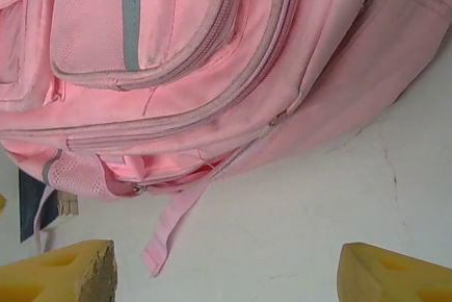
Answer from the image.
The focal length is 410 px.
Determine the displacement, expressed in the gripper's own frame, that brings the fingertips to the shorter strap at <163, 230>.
5.1 centimeters left / 16.6 centimeters down / 19.2 centimeters forward.
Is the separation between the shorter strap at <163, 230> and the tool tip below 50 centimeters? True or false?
True.
